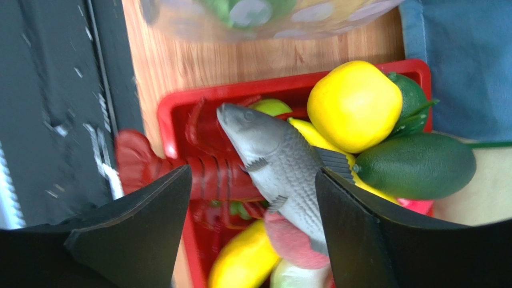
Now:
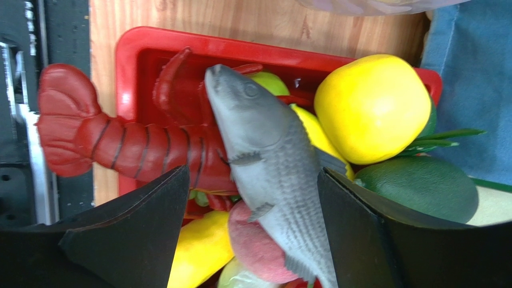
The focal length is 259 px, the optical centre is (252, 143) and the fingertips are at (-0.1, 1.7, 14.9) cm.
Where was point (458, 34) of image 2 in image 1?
[428, 23]
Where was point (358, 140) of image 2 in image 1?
[343, 133]
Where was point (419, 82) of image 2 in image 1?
[383, 76]
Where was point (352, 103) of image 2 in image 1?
[331, 105]
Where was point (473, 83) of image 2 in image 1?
[454, 59]
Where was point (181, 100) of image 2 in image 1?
[207, 135]
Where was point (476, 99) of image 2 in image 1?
[461, 73]
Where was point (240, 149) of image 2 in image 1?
[251, 159]
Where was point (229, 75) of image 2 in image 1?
[231, 108]
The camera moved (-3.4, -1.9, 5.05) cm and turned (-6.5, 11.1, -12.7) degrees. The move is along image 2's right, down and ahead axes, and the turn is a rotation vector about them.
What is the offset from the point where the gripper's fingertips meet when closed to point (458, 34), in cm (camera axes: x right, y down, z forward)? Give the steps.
In image 1: (428, 23)
Lens distortion: small
Corrected for the turn = (428, 23) rotated by (6.5, -11.1, 12.7) degrees = (392, 36)
Parallax in x = 392 - 458 = -66 px
Pixels from centre = 392 - 252 = 140 px
Depth = (focal length · move right - pixels from centre · move ahead) / parallax = (259 · (-3.4) - 140 · 5.05) / (-66) = (-880.6 - 707) / (-66) = -1587.6 / (-66) = 24.1 cm
Right of the camera ≈ 19.5 cm
Down from the camera ≈ -10.3 cm
Offset = (right, down, depth) - fingertips = (19.5, -10.3, 24.1) - (-0.1, 1.7, 14.9) = (19.6, -12.0, 9.2) cm
Between the fingers? no
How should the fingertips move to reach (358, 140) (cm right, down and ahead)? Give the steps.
In image 1: (343, 133)
Lens distortion: small
Corrected for the turn = (343, 133) rotated by (6.5, -11.1, 12.7) degrees = (293, 119)
Parallax in x = 293 - 358 = -65 px
Pixels from centre = 293 - 252 = 41 px
Depth = (focal length · move right - pixels from centre · move ahead) / parallax = (259 · (-3.4) - 41 · 5.05) / (-65) = (-880.6 - 207.05) / (-65) = -1087.65 / (-65) = 16.7 cm
Right of the camera = (x - centre x) · depth / focal length = (358 - 252) · 16.7 / 259 = 6.8 cm
Down from the camera = (y - centre y) · depth / focal length = (140 - 143) · 16.7 / 259 = -0.2 cm
Offset = (right, down, depth) - fingertips = (6.8, -0.2, 16.7) - (-0.1, 1.7, 14.9) = (6.9, -1.9, 1.8) cm
Between the fingers? no
